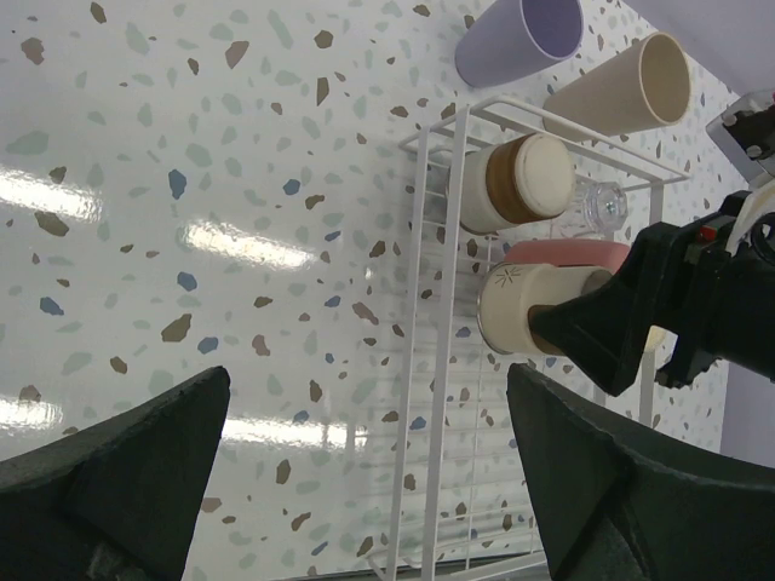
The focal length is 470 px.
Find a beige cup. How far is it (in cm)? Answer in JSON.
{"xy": [638, 91], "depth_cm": 43.0}
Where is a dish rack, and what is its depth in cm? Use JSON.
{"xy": [461, 511], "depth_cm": 48.9}
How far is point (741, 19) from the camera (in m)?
0.639
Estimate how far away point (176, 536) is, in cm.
10.9
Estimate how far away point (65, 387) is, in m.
0.318
